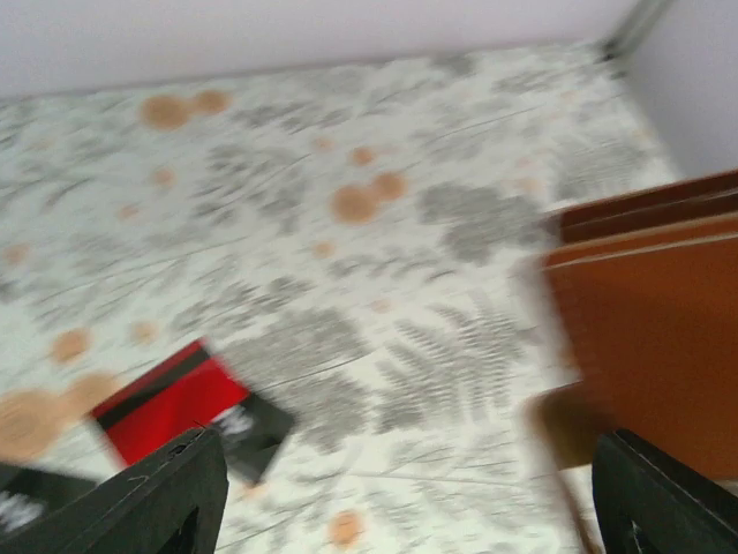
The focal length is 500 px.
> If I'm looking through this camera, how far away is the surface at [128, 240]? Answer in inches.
Approx. 15.1 inches
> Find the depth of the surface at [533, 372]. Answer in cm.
Approx. 40.1 centimeters
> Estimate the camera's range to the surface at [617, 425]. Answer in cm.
Approx. 9.0 centimeters
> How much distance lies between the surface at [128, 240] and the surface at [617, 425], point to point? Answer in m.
Approx. 0.376 meters
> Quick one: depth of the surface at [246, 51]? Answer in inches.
Approx. 18.1 inches
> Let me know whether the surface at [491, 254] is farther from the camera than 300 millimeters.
Yes
